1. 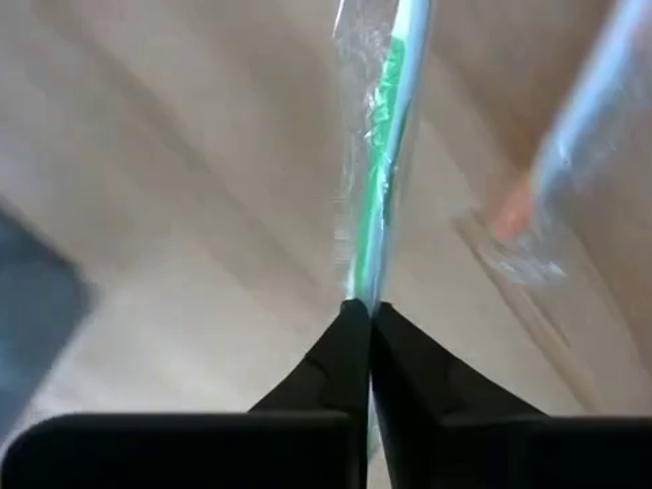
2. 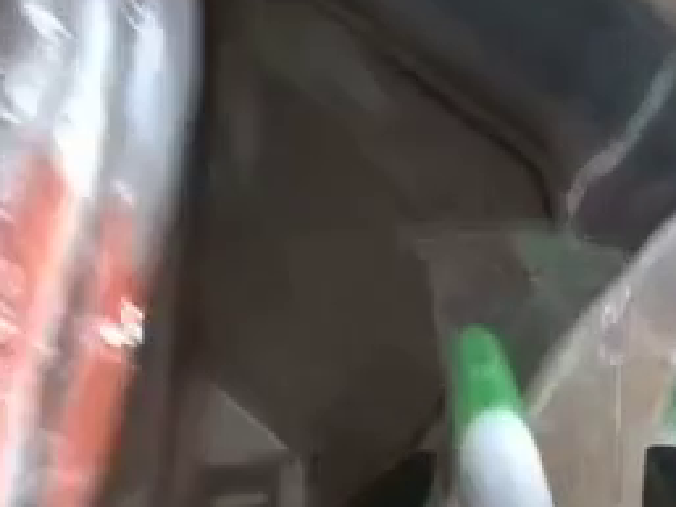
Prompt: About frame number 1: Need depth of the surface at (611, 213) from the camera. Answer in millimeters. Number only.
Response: 141

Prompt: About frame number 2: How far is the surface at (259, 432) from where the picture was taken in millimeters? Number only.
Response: 170

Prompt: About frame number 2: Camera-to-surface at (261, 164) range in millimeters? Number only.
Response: 181

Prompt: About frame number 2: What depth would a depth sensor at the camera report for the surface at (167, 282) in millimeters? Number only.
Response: 178

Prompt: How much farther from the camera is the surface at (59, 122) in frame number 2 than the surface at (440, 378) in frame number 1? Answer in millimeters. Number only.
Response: 89

